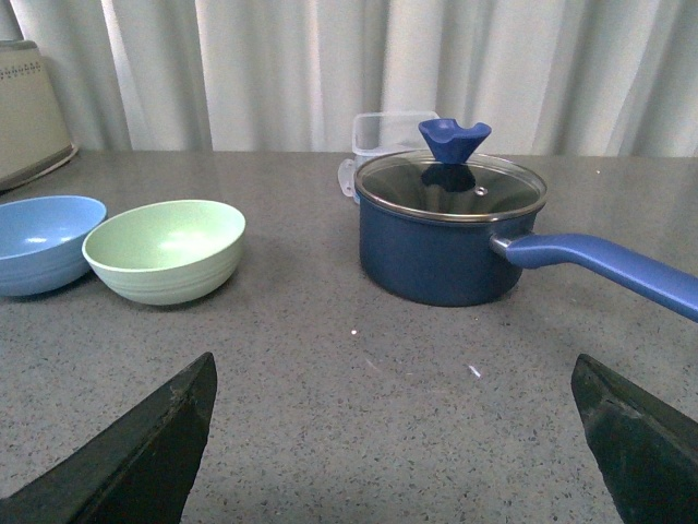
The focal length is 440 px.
1. In a horizontally flipped, selfie-style version of this photo, is the green bowl at (164, 253) on the right or left?
right
2. Would a small pan to the left move the long blue handle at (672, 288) closer to the edge of the picture?
yes
3. If the gripper swept sideways toward the long blue handle, which of its sides, left or right, would the gripper reach first, as seen from the camera?
left
